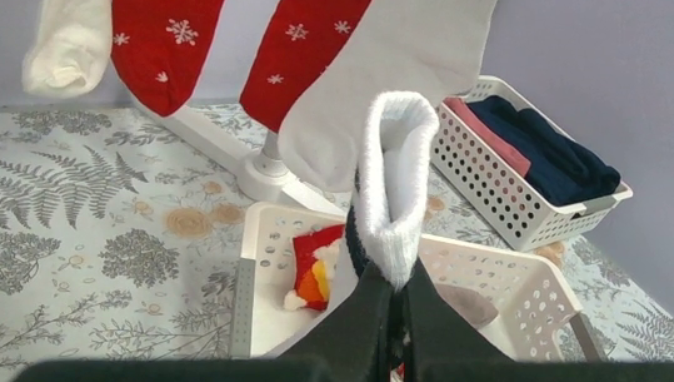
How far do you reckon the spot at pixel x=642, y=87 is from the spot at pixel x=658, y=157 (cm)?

Estimated: 10.2 centimetres.

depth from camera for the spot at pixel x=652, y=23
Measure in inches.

It's about 27.0 inches away.

